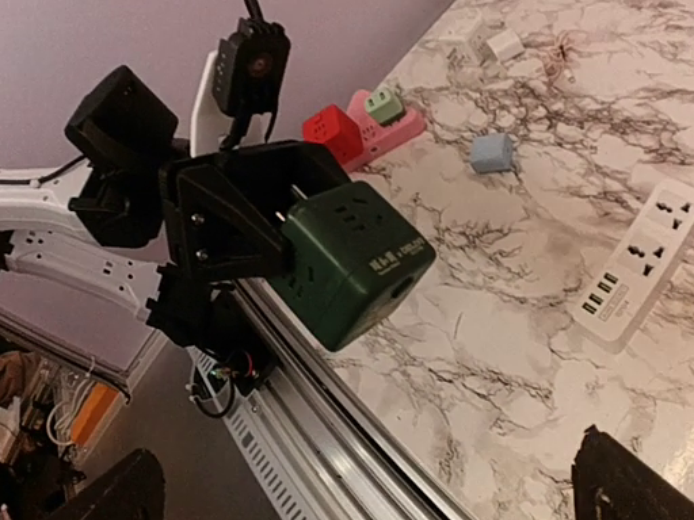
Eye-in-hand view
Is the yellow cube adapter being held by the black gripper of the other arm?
The cube adapter held by that black gripper is dark green, not yellow.
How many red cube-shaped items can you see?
Just one.
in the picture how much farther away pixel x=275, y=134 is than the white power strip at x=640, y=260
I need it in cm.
46.4 centimeters
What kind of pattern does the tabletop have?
It has a marble-like pattern of dark veins on a pale background.
